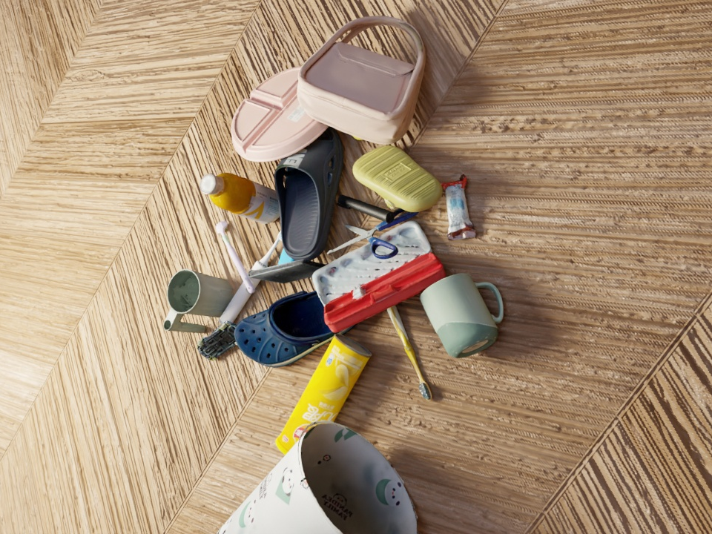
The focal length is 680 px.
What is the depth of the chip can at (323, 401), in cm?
113.1
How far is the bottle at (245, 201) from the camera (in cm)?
122.6
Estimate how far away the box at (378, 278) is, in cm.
109.1
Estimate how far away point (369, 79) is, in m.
1.105
